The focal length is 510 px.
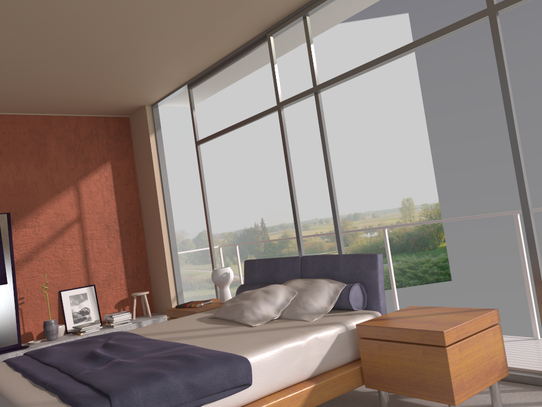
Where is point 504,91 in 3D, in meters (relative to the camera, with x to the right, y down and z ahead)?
(1.48, -0.71, 3.23)

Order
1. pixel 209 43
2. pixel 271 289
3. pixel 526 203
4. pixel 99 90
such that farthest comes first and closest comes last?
pixel 99 90 → pixel 209 43 → pixel 271 289 → pixel 526 203

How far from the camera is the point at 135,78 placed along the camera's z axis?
19.4 ft

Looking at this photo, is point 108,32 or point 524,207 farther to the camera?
point 108,32

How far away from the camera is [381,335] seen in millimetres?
3002

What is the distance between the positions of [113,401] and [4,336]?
166 inches

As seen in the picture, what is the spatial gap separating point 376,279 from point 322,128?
1.58 meters

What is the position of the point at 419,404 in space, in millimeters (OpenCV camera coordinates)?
(932, 1260, 3219)

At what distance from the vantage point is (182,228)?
24020 mm

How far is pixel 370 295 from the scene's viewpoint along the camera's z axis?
3.65 meters

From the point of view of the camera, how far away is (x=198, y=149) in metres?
6.34

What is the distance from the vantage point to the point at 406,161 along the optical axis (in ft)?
78.1

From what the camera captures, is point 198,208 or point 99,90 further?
point 198,208

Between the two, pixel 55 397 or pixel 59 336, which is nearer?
pixel 55 397

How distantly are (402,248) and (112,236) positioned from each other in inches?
728

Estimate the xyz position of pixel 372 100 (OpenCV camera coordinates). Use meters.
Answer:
(4.75, -4.84, 23.98)

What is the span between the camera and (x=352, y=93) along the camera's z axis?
24033mm

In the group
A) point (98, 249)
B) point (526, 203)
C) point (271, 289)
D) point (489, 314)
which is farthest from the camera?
point (98, 249)

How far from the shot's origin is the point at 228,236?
23916mm

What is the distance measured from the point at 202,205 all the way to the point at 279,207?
11.8 ft

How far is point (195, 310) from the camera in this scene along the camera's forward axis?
4.81 m

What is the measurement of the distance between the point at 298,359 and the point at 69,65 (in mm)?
3909

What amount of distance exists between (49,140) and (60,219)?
3.49 ft
